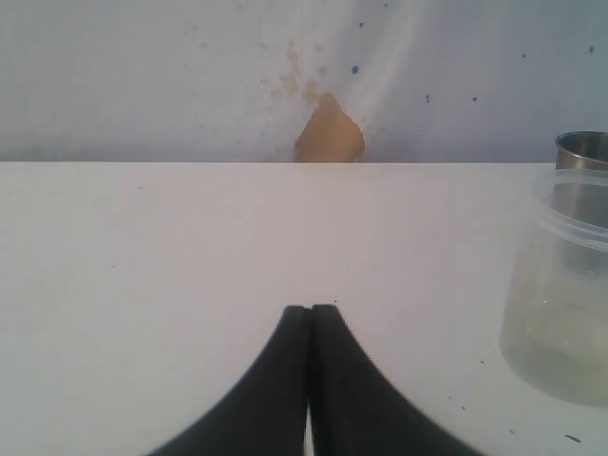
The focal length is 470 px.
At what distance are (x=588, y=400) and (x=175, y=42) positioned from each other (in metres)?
0.585

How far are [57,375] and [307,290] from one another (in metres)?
0.210

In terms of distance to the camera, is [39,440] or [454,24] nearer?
[39,440]

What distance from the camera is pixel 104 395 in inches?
13.44

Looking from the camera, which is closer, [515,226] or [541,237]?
[541,237]

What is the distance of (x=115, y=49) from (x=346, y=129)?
33.4 centimetres

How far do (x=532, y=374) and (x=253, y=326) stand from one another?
0.215 meters

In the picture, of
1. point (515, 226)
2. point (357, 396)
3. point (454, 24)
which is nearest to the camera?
point (357, 396)

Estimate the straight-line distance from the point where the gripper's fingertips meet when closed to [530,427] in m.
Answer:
0.274

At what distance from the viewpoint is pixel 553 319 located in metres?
0.321

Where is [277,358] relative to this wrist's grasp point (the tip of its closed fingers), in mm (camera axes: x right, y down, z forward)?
(-6, -3, -30)

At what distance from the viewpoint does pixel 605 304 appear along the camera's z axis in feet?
0.952

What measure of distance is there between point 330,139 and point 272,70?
0.436 feet

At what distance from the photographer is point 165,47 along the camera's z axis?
624 mm

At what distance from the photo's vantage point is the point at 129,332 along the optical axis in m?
0.391

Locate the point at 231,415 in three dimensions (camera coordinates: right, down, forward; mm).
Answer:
(-11, 32, 72)

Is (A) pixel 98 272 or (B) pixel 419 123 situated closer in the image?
(A) pixel 98 272

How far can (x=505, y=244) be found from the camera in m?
0.498

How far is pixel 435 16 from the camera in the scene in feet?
1.962

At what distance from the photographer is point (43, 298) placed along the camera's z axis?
42.8 centimetres

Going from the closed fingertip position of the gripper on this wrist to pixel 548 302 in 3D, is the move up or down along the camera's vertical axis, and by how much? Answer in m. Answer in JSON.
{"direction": "down", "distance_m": 0.032}

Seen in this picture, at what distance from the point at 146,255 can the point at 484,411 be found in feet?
1.117

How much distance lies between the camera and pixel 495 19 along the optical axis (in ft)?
1.965

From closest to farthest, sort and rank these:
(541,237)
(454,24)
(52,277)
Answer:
(541,237), (52,277), (454,24)

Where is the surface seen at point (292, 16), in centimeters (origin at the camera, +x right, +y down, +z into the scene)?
(-1.3, -24.3, 60.0)

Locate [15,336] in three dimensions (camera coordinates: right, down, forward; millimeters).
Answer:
(-237, 107, 391)

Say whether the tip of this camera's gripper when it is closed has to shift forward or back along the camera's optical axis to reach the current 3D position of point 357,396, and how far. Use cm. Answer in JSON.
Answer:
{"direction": "back", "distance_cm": 4.3}
